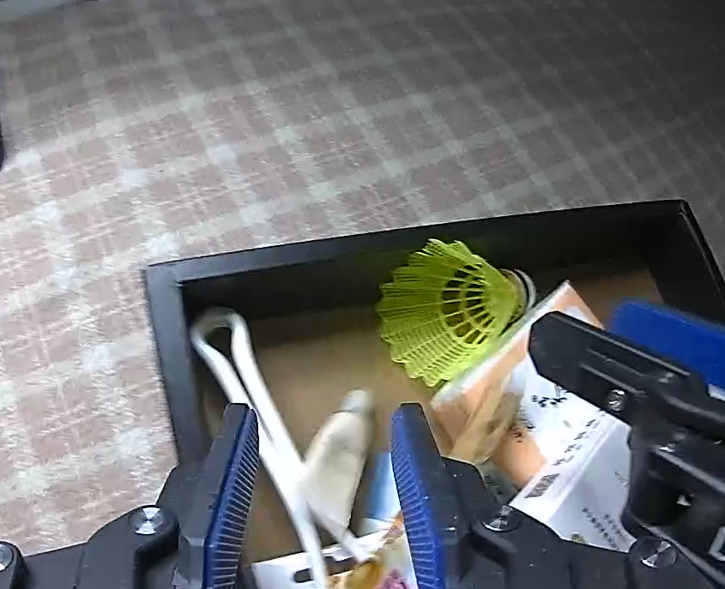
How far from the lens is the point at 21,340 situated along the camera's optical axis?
19.2cm

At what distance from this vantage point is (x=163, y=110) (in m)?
0.256

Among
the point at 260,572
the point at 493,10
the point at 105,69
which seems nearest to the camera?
the point at 260,572

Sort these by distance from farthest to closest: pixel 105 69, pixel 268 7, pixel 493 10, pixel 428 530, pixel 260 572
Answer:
pixel 493 10
pixel 268 7
pixel 105 69
pixel 260 572
pixel 428 530

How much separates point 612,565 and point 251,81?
286 millimetres

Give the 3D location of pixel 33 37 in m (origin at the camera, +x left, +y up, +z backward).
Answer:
(0.197, 0.156, -0.249)

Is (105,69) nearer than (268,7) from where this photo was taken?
Yes

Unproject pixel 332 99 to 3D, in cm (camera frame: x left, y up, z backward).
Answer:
(1.6, 11.2, -29.1)

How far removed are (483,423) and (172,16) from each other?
290mm

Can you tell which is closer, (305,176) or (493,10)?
(305,176)

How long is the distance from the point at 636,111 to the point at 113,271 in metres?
0.413

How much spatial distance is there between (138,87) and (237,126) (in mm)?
62

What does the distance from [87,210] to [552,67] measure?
13.71 inches

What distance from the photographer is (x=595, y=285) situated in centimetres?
28.4

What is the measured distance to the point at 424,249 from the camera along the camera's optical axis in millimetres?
218

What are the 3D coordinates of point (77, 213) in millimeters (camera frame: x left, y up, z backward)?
(133, 38, -221)

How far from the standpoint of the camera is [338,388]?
22.6 centimetres

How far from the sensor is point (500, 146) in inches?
12.55

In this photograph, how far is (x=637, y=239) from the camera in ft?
0.950

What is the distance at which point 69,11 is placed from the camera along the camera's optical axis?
26.4 centimetres

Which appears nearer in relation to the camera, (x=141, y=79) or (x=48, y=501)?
(x=48, y=501)

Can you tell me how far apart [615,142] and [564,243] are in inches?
6.47

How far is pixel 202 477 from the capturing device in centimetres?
9.0
